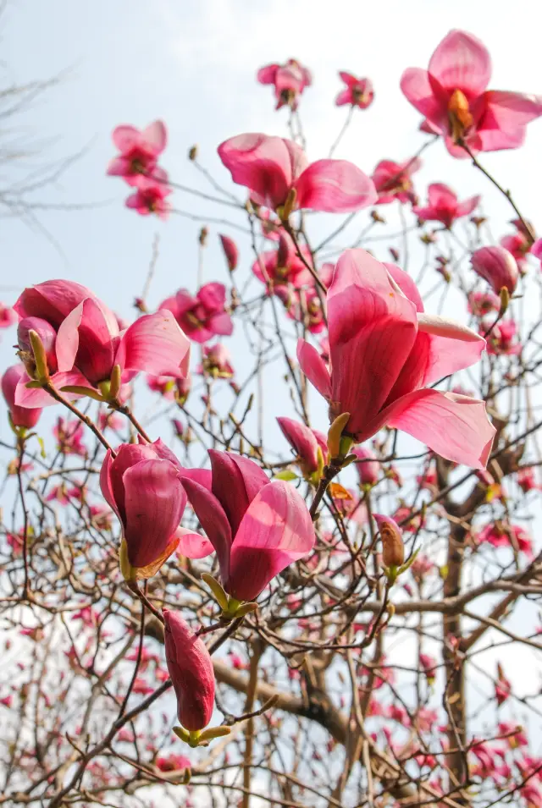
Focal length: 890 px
**Question:** Estimate the physical length of the pink flower bud at (x=146, y=502) from the picture. Measure in millimeters. No need to be exact. Tell me briefly.
**Answer:** It measures roughly 62 mm.

**Question:** what depth is the pink magnolia flower at (x=395, y=363) at
Measure in millimeters. No need to be exact. Tell me briefly.
**Answer:** Around 440 mm.

**Question:** In this image, is the magenta petal at (x=268, y=540) narrower than 60 mm? (yes/no)
**Answer:** Yes

**Question:** How far away from the viewer does the pink flower bud at (x=146, y=502) sit (millimeters)? No need to be exact. Tell me briefly.
**Answer:** Depth: 421 mm.

**Question:** Looking at this picture, how long is the pink magnolia flower at (x=395, y=363) (millimeters)? No need to be exact. Tell me briefly.
**Answer:** 119 mm end to end.

